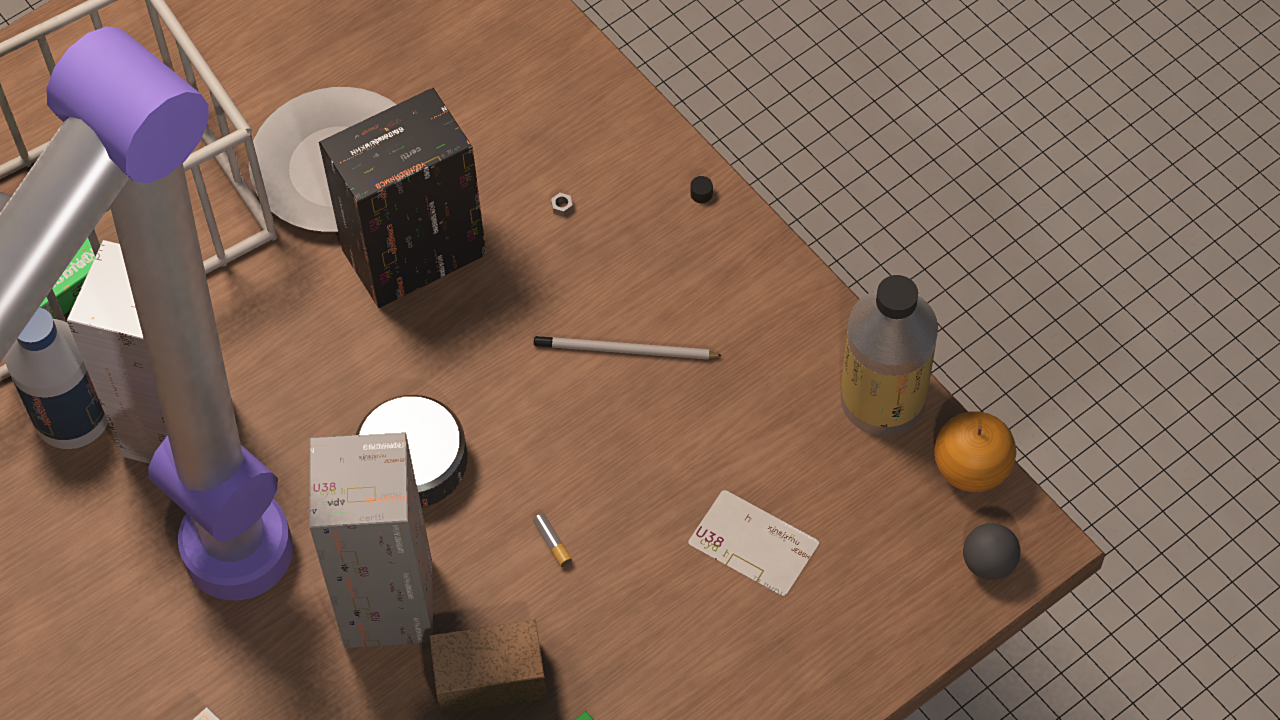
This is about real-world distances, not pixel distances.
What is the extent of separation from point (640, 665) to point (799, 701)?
4.75 inches

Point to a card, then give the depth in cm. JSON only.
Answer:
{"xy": [753, 542], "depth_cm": 197.8}

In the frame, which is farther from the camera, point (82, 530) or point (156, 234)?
point (82, 530)

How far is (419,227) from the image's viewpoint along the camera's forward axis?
6.633ft

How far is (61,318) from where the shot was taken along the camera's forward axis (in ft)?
6.680

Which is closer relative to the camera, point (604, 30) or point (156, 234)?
point (156, 234)

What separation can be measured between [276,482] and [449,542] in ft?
0.548

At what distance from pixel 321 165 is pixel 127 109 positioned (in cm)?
68.5

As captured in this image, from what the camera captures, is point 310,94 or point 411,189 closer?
point 411,189

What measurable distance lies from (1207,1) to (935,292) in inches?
20.62

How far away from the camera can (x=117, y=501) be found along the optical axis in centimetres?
200.4

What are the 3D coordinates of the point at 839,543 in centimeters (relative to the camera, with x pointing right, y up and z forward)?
(15.1, -13.9, 197.7)

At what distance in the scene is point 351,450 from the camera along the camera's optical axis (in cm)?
178.9

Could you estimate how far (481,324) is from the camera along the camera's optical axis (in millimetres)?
2077

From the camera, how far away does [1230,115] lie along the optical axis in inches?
117.68

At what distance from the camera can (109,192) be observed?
1.495 meters

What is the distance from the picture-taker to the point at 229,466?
1.825 metres

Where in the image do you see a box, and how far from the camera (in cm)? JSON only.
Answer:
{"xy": [488, 667], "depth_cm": 188.6}

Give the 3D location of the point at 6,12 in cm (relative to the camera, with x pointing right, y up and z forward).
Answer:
(-75.1, 41.2, 308.9)
